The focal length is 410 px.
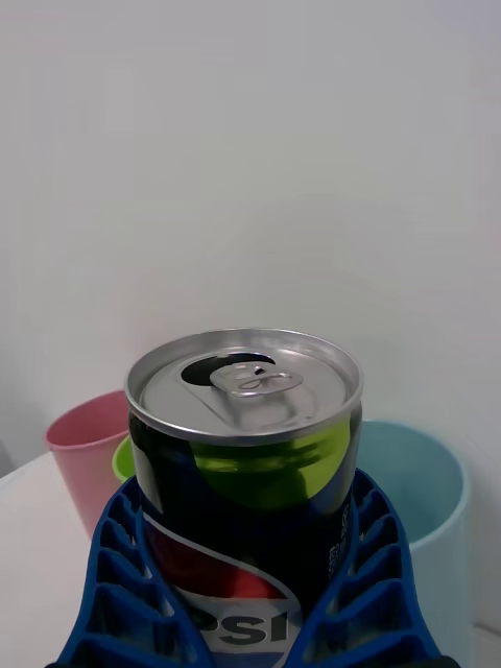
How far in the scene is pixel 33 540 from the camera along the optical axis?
67.4 cm

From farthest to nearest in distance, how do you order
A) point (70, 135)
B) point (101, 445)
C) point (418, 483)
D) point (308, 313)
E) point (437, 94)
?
1. point (70, 135)
2. point (101, 445)
3. point (308, 313)
4. point (418, 483)
5. point (437, 94)

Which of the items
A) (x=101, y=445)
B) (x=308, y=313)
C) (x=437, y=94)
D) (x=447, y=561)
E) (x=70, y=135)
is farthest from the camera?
(x=70, y=135)

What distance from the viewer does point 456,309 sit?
31.0 cm

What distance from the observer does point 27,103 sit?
55.7 centimetres

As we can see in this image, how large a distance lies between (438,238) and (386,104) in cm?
10.4

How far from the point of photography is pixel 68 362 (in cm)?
74.8

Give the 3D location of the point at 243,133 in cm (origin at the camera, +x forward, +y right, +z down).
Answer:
(37.3, -0.2, -18.7)

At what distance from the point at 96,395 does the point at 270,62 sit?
0.579 metres

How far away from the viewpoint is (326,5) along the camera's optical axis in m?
0.299

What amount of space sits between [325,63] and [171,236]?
0.239 meters

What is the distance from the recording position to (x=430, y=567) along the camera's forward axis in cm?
23.3

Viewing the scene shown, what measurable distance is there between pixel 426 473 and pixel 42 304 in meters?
0.673

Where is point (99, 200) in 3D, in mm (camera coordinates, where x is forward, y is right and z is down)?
(534, -192, -178)

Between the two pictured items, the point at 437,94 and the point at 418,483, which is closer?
the point at 437,94

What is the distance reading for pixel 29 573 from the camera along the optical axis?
23.61 inches

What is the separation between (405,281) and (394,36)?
6.76 inches

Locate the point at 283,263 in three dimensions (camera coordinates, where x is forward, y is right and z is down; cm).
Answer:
(39.3, 3.6, -7.0)

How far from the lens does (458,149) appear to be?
0.276 m

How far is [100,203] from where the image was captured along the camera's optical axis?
1.754ft

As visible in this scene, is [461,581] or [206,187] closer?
[461,581]

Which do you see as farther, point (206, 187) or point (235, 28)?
point (206, 187)

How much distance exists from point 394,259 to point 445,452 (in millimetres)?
154
